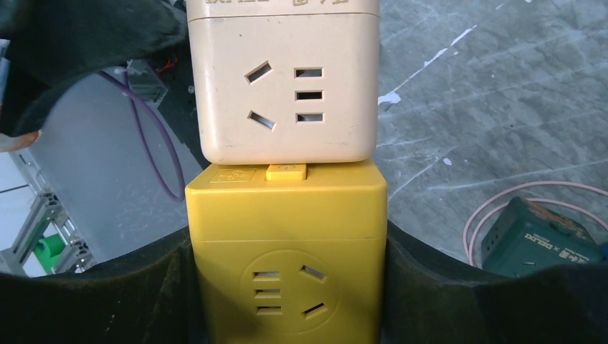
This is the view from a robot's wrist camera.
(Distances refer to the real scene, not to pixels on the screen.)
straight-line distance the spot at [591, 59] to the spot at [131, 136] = 55.1 cm
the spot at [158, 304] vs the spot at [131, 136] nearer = The spot at [158, 304]
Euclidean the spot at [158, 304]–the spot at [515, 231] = 24.7 cm
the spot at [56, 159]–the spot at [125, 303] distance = 70.8 cm
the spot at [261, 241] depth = 9.0 cm
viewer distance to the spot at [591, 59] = 23.2 cm
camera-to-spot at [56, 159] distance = 59.9 cm
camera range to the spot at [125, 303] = 6.0 cm
